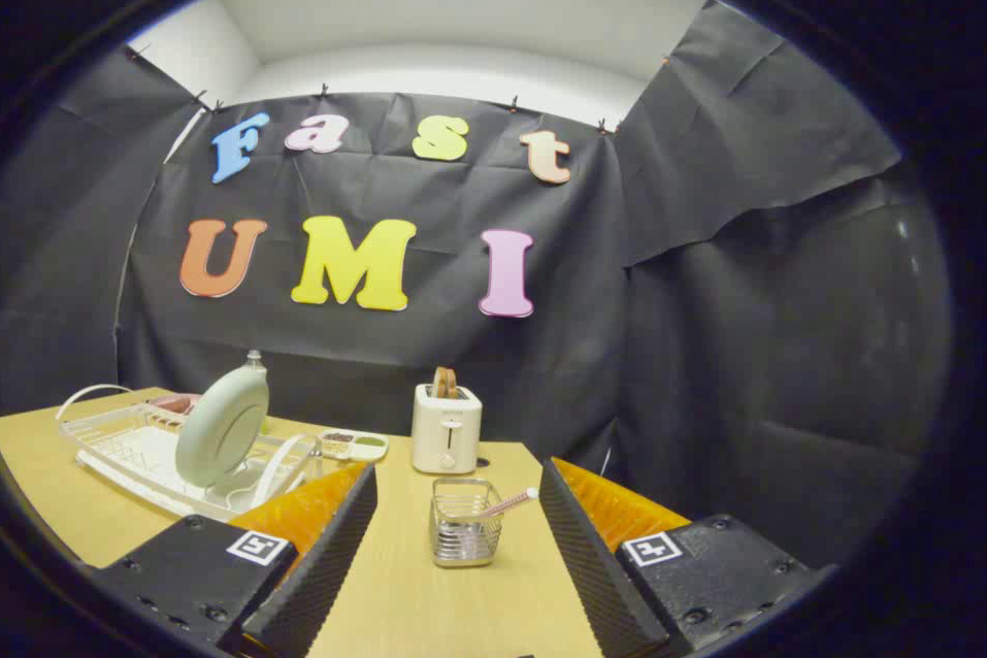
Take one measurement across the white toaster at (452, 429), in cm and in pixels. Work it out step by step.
Real size ≈ 12.3 cm
Opposite edges: (412, 427), (479, 432)
Size in pixels = √((479 − 412)² + (432 − 427)²) = 67 px
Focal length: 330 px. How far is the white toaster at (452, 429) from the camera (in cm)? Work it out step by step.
Depth = focal length × real size ÷ size in pixels = 330 × 12.3 ÷ 67 = 60.6 cm
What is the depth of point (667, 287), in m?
0.761
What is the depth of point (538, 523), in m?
0.396
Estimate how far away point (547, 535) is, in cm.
36.0
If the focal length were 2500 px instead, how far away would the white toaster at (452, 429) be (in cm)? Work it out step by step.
Depth = focal length × real size ÷ size in pixels = 2500 × 12.3 ÷ 67 = 459.0 cm
